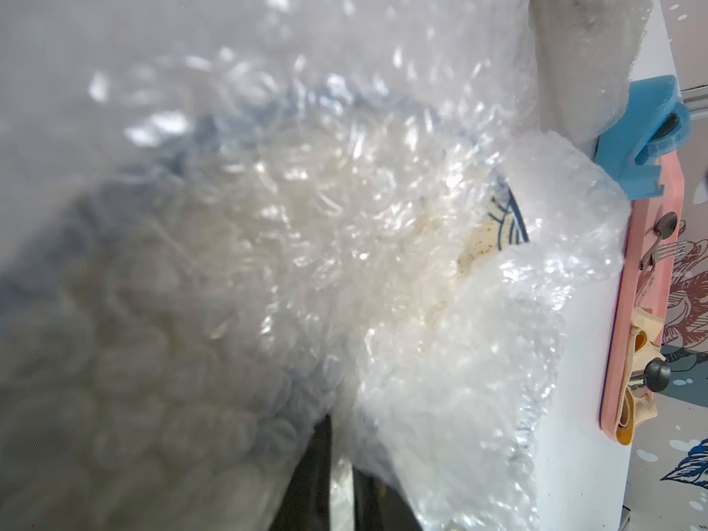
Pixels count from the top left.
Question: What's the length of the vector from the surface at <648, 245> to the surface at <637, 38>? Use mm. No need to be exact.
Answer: 363mm

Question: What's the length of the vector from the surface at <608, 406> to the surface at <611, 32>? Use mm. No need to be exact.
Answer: 378mm

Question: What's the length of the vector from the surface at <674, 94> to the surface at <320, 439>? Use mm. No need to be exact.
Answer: 374mm

